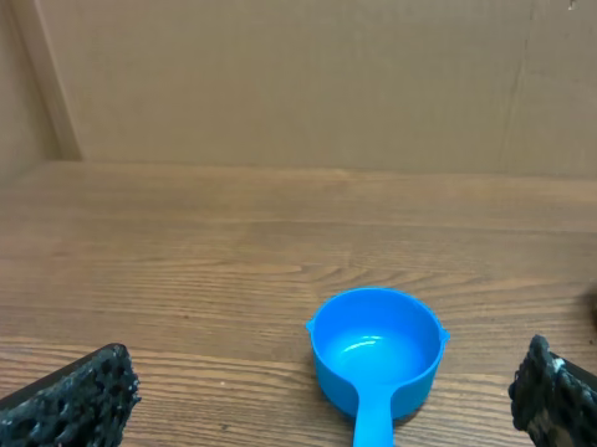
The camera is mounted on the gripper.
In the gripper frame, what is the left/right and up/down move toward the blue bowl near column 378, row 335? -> To center the blue bowl near column 378, row 335 on the tool axis, the gripper moves 36 millimetres right and 140 millimetres down.
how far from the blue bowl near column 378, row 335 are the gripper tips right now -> The fingertips are 222 millimetres from the blue bowl near column 378, row 335.
